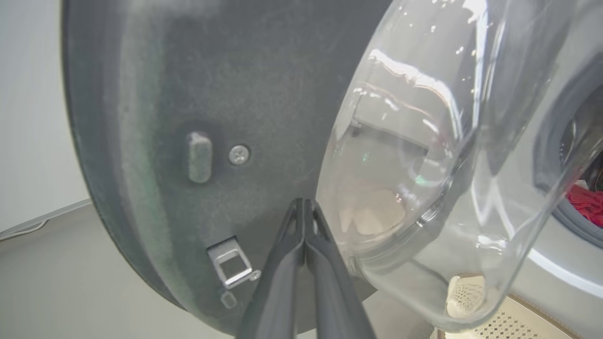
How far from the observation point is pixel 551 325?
0.389 metres

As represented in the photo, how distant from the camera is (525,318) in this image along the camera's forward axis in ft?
1.351

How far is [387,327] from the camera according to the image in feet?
1.538

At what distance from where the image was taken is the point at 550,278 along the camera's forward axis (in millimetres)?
385

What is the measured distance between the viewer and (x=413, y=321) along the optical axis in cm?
47.9

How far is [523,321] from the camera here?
41.5 cm
